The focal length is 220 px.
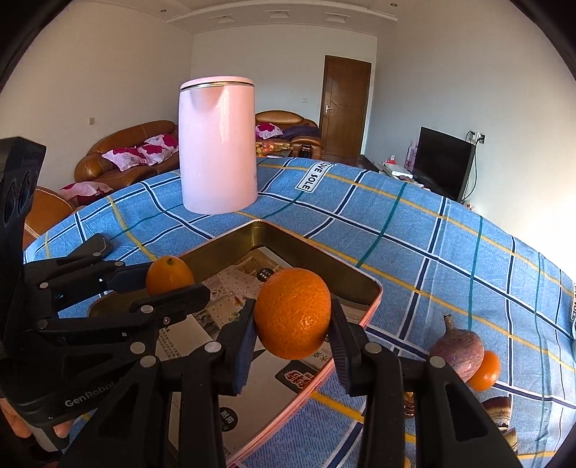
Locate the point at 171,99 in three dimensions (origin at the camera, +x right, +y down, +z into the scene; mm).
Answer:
(-2051, -2544, 2750)

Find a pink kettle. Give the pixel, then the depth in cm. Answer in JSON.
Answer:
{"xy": [217, 144], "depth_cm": 27.8}

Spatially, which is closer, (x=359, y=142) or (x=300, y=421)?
(x=300, y=421)

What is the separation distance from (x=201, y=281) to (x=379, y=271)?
0.198 m

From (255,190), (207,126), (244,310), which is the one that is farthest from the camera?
(255,190)

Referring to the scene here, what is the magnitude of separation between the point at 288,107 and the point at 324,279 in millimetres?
4165

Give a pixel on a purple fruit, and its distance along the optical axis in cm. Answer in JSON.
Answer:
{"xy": [457, 351], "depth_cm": 11.5}

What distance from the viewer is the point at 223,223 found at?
0.308 metres

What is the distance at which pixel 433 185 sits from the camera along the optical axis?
57.35 inches

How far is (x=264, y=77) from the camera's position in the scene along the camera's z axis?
311.4cm

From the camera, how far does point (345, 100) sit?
3397 mm

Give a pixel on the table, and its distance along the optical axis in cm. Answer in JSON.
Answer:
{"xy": [413, 230], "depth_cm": 29.2}

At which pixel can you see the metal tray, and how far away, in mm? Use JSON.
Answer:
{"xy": [359, 279], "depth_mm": 177}

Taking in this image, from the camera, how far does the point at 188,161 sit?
294 millimetres

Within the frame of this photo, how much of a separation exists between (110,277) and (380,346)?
158 millimetres

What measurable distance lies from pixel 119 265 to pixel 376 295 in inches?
7.62

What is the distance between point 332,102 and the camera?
3443 mm

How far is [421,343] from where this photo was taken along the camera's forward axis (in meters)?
0.164

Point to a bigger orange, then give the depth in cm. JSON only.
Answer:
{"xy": [292, 318], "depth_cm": 9.1}

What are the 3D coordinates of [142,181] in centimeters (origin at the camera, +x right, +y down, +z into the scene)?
(-29.9, -13.4, 36.0)

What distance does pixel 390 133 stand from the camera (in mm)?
2665

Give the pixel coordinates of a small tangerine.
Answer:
[485,370]

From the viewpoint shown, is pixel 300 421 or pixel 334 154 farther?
pixel 334 154
